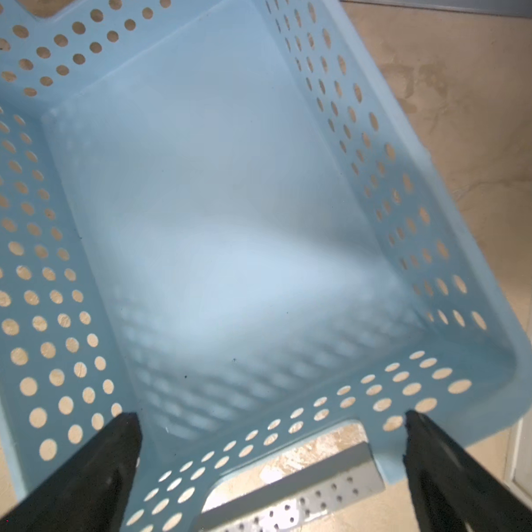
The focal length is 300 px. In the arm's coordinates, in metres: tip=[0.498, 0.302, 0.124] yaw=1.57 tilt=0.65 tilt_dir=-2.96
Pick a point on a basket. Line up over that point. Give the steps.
Basket: pixel (220, 267)
Going straight down, the gripper lands at: (293, 374)
Offset right in the picture ~ -0.052 m
Offset up in the picture ~ 0.068 m
Picture right, in the arm's axes = (cos(yaw), sin(yaw)) = (cos(1.57), sin(1.57)) = (0.001, 1.000)
Picture up, in the arm's axes = (-sin(yaw), cos(yaw)) = (-1.000, 0.001)
Move = offset right * picture right + offset up * picture up = -0.052 * (0.001, 1.000) + 0.068 * (-1.000, 0.001) = (-0.068, -0.052) m
Goal = tip + move = (0.498, 0.302) + (-0.068, -0.052) = (0.430, 0.250) m
Length of the move = sqrt((-0.068)**2 + (-0.052)**2) = 0.086 m
Already lined up (within 0.02 m)? 0.086 >= 0.02, so no
